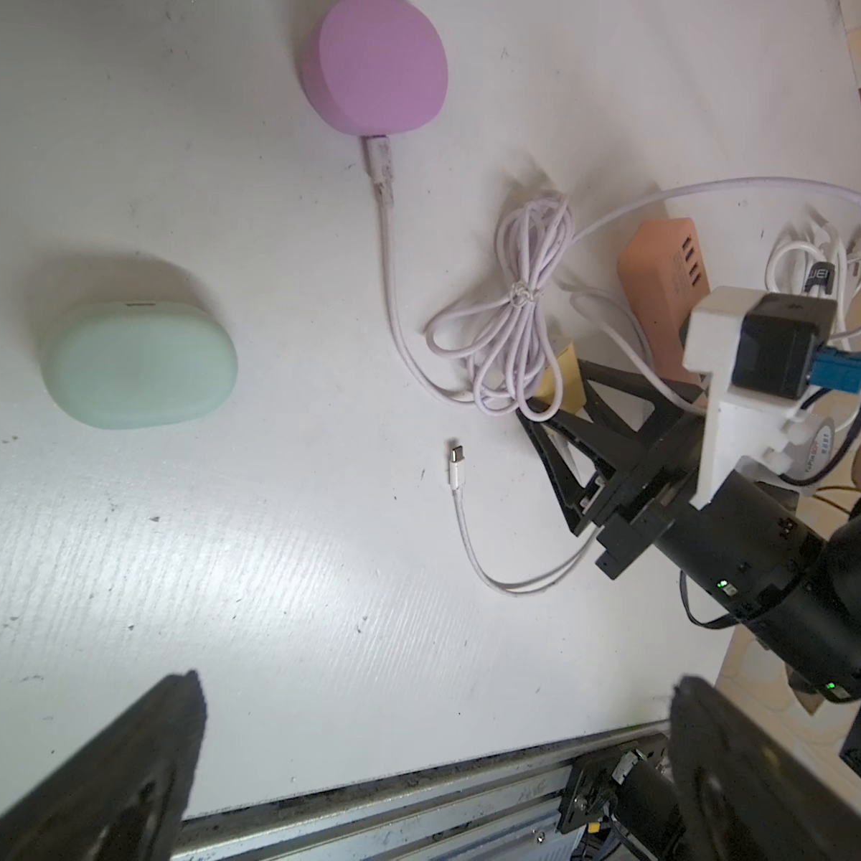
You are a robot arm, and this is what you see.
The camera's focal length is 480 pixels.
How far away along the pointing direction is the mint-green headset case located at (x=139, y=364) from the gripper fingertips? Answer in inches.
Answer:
Approx. 3.4 in
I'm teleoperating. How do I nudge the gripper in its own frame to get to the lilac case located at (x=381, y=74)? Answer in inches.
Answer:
0.8 in left, 4.7 in up, 6.4 in forward
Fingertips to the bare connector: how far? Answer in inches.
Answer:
Approx. 7.6 in
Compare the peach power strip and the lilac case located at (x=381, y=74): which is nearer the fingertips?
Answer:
The lilac case
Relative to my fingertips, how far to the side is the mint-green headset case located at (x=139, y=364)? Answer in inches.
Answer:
3.8 in left
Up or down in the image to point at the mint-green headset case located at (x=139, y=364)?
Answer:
Up
